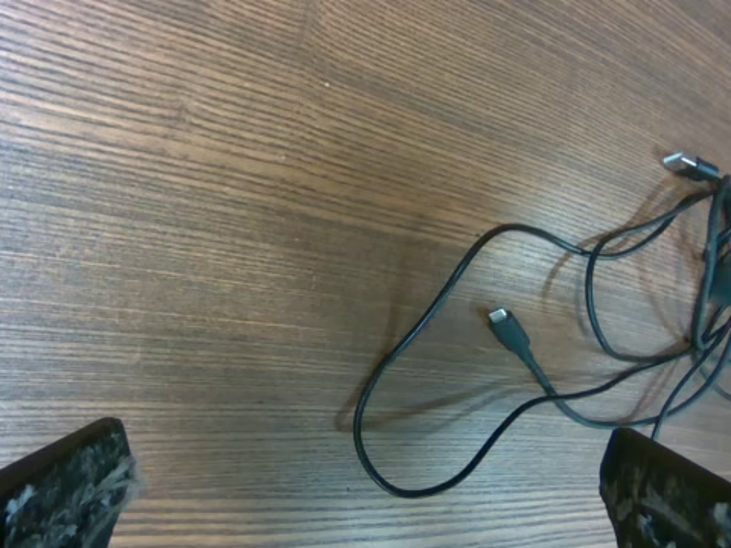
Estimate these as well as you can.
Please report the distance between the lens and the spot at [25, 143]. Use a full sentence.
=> Relative to the camera, the spot at [25, 143] sits at a depth of 15.2 centimeters.
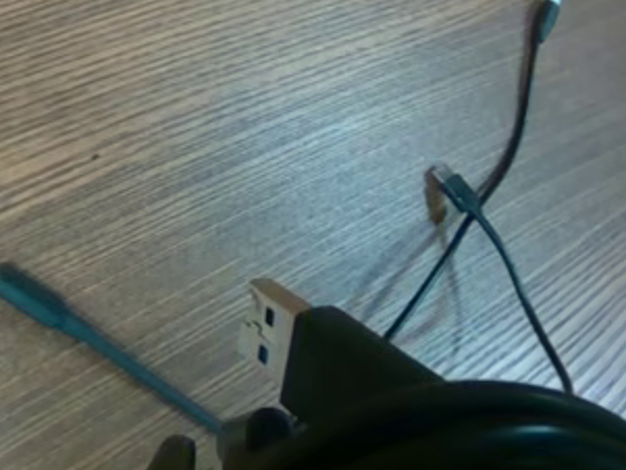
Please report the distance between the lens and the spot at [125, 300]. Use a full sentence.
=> Relative to the camera, the spot at [125, 300] sits at a depth of 21.9 centimeters.
